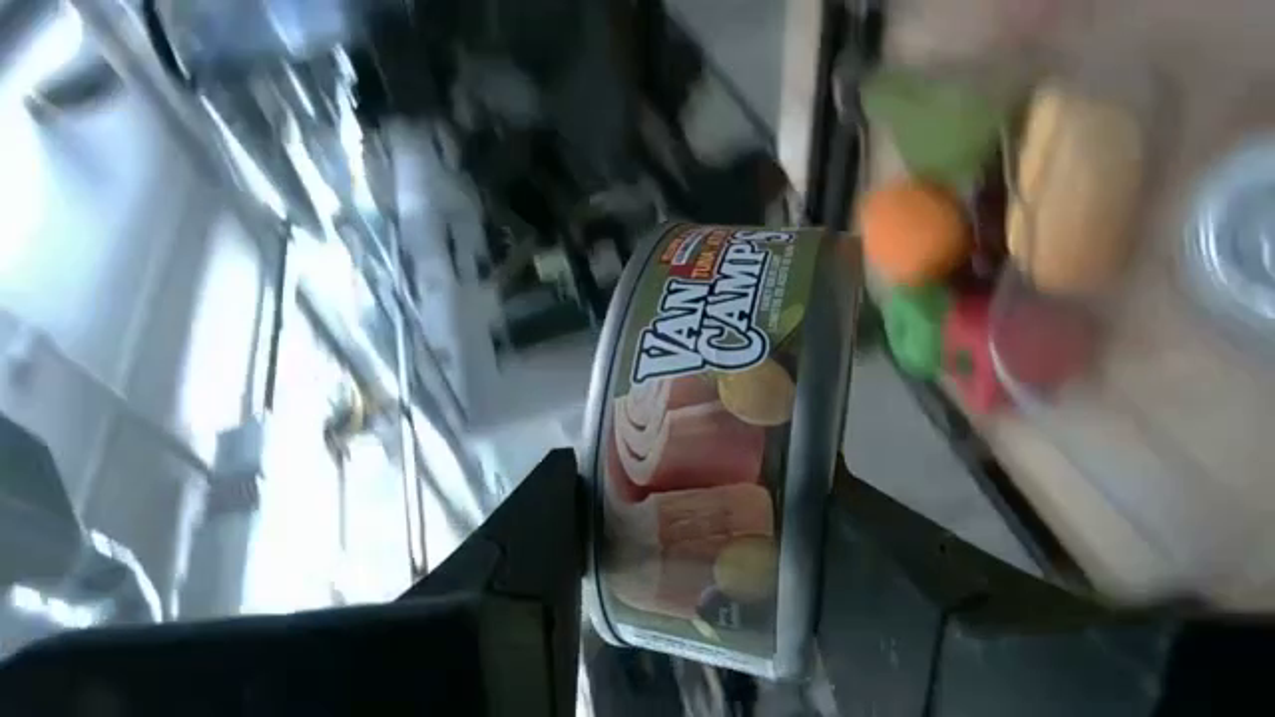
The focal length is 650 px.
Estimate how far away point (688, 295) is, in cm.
9.7
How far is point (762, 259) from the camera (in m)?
0.099
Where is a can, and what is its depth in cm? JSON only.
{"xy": [720, 389], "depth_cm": 9.0}
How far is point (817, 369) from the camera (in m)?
0.089
